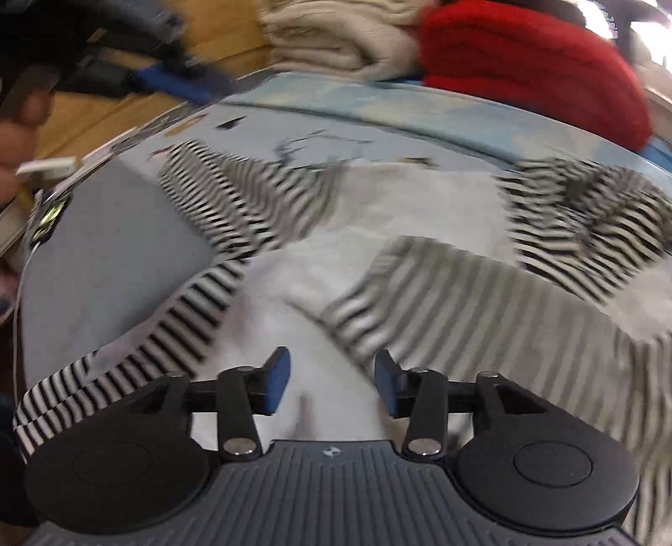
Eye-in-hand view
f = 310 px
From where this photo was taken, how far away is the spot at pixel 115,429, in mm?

Approximately 54 mm

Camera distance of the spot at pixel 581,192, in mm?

Approximately 287 mm

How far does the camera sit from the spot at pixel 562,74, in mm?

Approximately 396 mm

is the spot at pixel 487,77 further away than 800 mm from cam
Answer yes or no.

No

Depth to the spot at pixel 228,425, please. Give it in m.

Approximately 0.065 m

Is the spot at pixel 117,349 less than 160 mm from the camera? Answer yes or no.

No

